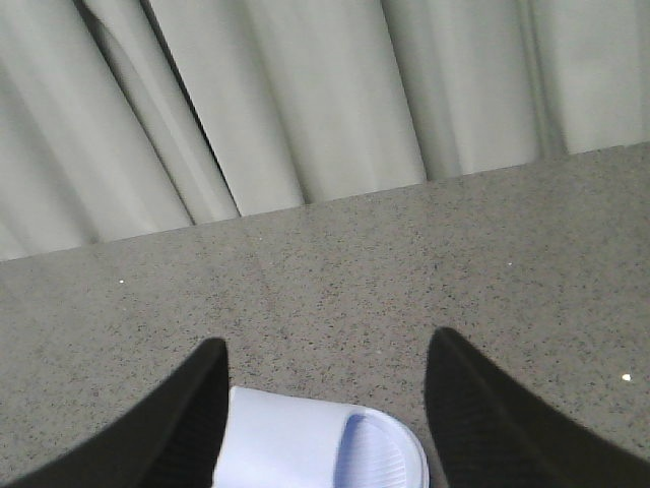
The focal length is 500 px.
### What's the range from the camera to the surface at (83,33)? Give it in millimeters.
Approx. 614 millimeters

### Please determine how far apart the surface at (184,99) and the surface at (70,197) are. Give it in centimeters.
Approx. 25.7 centimeters

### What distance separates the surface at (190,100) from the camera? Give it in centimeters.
Approx. 64.0 centimeters

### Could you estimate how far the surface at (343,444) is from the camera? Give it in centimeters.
Approx. 29.9 centimeters

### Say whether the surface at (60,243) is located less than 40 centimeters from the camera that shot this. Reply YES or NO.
NO

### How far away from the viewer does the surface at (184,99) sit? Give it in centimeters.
Approx. 63.7 centimeters

